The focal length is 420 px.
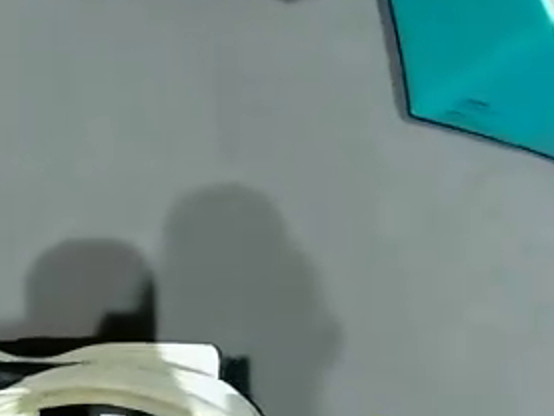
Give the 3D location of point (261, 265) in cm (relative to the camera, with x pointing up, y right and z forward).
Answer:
(-3.3, -0.9, 24.4)

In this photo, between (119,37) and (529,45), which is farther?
(119,37)

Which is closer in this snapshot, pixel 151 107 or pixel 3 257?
pixel 3 257

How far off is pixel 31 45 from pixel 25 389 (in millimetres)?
215

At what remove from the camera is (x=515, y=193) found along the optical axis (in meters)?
0.322

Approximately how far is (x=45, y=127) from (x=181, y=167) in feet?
0.282

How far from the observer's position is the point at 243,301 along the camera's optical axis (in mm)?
237

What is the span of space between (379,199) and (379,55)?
0.372ft

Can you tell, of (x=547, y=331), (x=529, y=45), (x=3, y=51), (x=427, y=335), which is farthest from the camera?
(x=547, y=331)

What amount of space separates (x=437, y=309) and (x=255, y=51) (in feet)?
0.697

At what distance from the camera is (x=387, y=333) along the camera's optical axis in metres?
0.261

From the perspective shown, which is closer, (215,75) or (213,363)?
(213,363)

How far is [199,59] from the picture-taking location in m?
0.258

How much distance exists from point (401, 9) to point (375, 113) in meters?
0.098

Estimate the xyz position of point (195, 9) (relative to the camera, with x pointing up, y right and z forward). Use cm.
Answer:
(13.8, -5.1, 26.6)

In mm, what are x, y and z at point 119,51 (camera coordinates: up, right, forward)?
(103, -95, 244)

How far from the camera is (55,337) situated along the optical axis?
7.90 inches

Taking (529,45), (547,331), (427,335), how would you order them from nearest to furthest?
(529,45), (427,335), (547,331)

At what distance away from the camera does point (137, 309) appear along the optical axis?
21.8 centimetres

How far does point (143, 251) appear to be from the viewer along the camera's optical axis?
0.739ft

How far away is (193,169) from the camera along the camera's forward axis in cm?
24.3

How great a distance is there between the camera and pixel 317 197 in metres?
0.263

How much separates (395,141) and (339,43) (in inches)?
3.20
